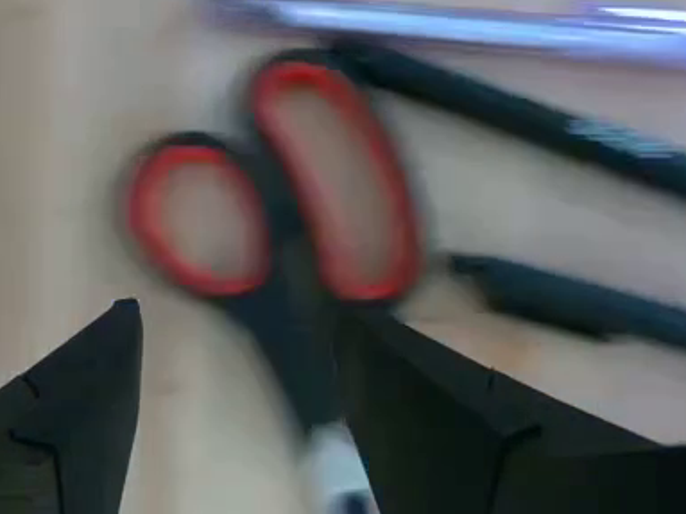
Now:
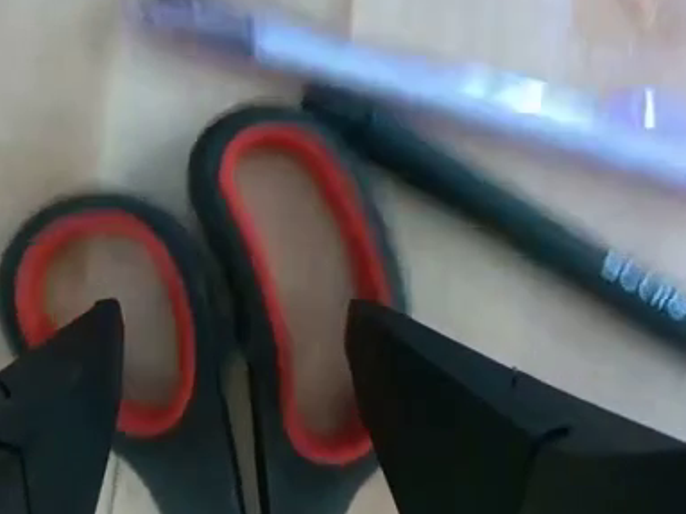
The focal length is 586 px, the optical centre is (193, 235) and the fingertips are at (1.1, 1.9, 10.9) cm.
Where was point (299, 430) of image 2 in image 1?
[346, 282]
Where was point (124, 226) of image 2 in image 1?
[204, 155]
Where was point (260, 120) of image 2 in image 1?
[287, 61]
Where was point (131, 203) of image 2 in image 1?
[206, 137]
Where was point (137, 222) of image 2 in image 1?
[212, 152]
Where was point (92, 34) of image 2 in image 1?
[174, 28]
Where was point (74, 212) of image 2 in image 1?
[173, 146]
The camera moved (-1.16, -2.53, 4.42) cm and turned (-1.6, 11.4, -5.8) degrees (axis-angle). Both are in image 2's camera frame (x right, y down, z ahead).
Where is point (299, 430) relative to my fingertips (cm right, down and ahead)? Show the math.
Same point in image 1: (346, 282)
Lens distortion: small
Corrected for the turn = (346, 282) rotated by (1.6, -11.4, 5.8) degrees = (222, 273)
Shift in y = 273 - 430 = -157 px
Pixels from centre = 273 - 235 = 38 px
Depth = (focal length × move down - pixels from centre × move ahead) / shift = (586 × (-2.53) - 38 × 4.42) / (-157) = (-1482.58 - 167.96) / (-157) = -1650.54 / (-157) = 10.5 cm
Right of the camera = (x - centre x) × depth / focal length = (299 - 193) × 10.5 / 586 = 1.9 cm
Down from the camera = (y - centre y) × depth / focal length = (430 - 235) × 10.5 / 586 = 3.5 cm
Offset = (right, down, depth) - fingertips = (1.9, 3.5, 10.5) - (1.1, 1.9, 10.9) = (0.8, 1.6, -0.4) cm
Between the fingers? maybe
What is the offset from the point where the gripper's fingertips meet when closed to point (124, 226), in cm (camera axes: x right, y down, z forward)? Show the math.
Same point in image 1: (204, 155)
Lens distortion: small
Corrected for the turn = (204, 155) rotated by (1.6, -11.4, 5.8) degrees = (95, 132)
Shift in y = 132 - 226 = -94 px
Pixels from centre = 132 - 235 = -103 px
Depth = (focal length × move down - pixels from centre × move ahead) / shift = (586 × (-2.53) - (-103) × 4.42) / (-94) = (-1482.58 - (-455.26)) / (-94) = -1027.32 / (-94) = 10.9 cm
Right of the camera = (x - centre x) × depth / focal length = (124 - 193) × 10.9 / 586 = -1.3 cm
Down from the camera = (y - centre y) × depth / focal length = (226 - 235) × 10.9 / 586 = -0.2 cm
Offset = (right, down, depth) - fingertips = (-1.3, -0.2, 10.9) - (1.1, 1.9, 10.9) = (-2.4, -2.1, 0.0) cm
Between the fingers? no
